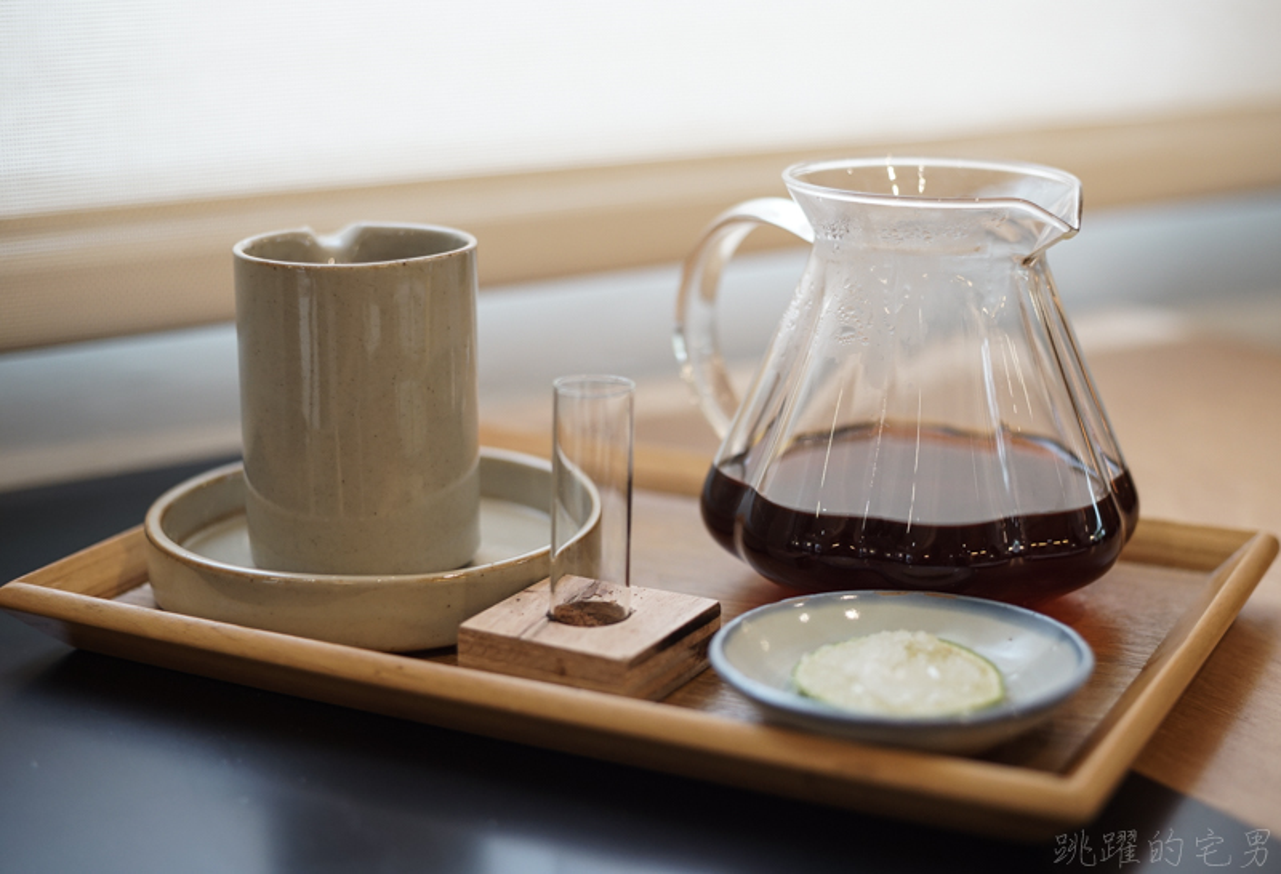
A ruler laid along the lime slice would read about 0.050 m.
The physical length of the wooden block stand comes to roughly 0.063 m.
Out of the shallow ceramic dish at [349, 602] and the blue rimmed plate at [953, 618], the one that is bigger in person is the shallow ceramic dish.
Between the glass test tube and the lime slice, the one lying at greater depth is the glass test tube.
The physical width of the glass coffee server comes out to 0.126 m.
